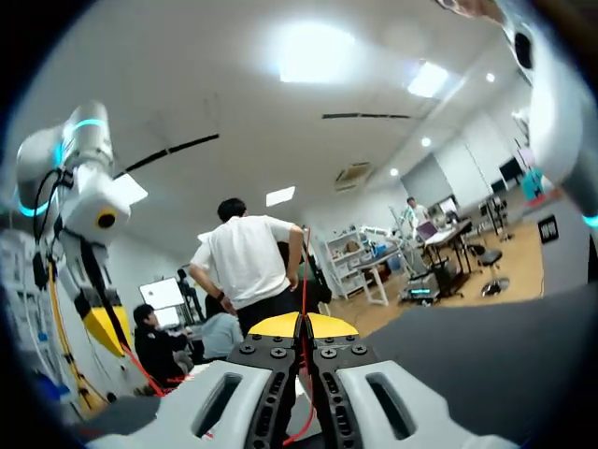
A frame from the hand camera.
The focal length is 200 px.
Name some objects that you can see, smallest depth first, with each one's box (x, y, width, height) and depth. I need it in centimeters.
1. computer monitor: [154, 307, 26, 20]; 191.0 cm
2. computer monitor: [139, 278, 45, 32]; 194.8 cm
3. computer monitor: [416, 222, 22, 19]; 210.3 cm
4. white desk: [355, 248, 46, 58]; 287.4 cm
5. ceiling light: [266, 186, 29, 21]; 399.2 cm
6. computer monitor: [439, 197, 18, 17]; 412.6 cm

